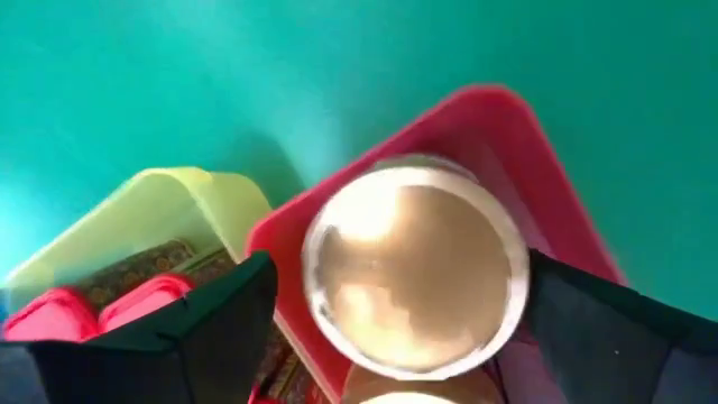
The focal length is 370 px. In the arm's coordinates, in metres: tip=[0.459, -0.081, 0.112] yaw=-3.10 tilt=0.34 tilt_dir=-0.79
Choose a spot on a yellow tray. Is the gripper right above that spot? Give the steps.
Yellow tray: at (168, 214)
Spot straight below the gripper: (396, 269)
Error right in the picture ≈ -0.141 m
Error up in the picture ≈ 0.006 m
Picture right, in the arm's axes = (cos(yaw), sin(yaw)) = (cos(-3.10), sin(-3.10)) = (-0.999, -0.042)
Picture up, in the arm's axes = (-sin(yaw), cos(yaw)) = (0.042, -0.999)
Move = error right × picture right + error up × picture up = -0.141 × (-0.999, -0.042) + 0.006 × (0.042, -0.999) = (0.141, 0.000) m
New position = tip + move = (0.459, -0.081) + (0.141, 0.000) = (0.600, -0.081) m
Distance to move = √(0.141² + 0.000²) = 0.141 m
Lined up (within 0.02 m)? 0.141 ≥ 0.02, so no
